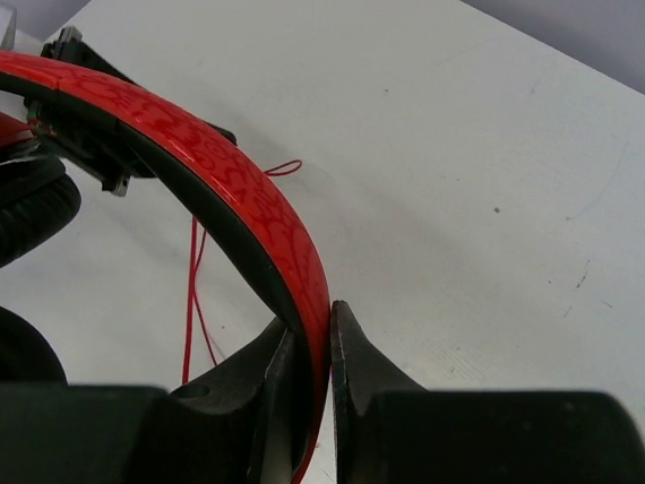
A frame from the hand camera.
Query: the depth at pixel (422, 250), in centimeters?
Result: 48.3 centimeters
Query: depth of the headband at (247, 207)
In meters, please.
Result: 0.105 meters
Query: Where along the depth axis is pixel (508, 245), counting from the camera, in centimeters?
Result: 46.6 centimeters
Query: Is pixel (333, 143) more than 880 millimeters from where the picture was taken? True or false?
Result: False
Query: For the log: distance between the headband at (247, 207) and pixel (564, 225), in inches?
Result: 17.7 inches
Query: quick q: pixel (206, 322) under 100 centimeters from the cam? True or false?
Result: True
